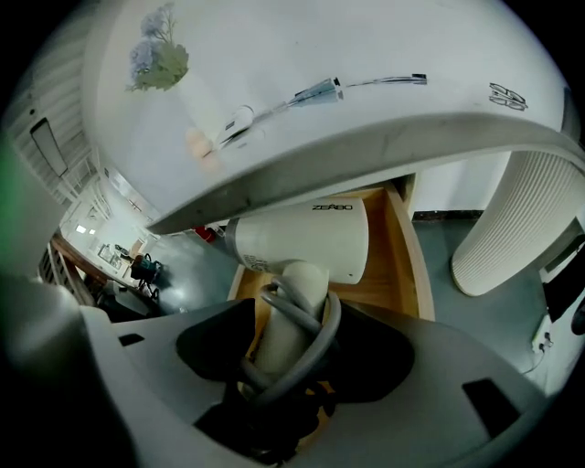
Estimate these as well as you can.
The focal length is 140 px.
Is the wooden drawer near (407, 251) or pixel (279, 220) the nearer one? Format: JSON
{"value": "pixel (279, 220)"}
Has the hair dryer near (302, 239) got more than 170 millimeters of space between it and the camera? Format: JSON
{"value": false}
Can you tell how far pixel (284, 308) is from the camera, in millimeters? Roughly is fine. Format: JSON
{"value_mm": 70}
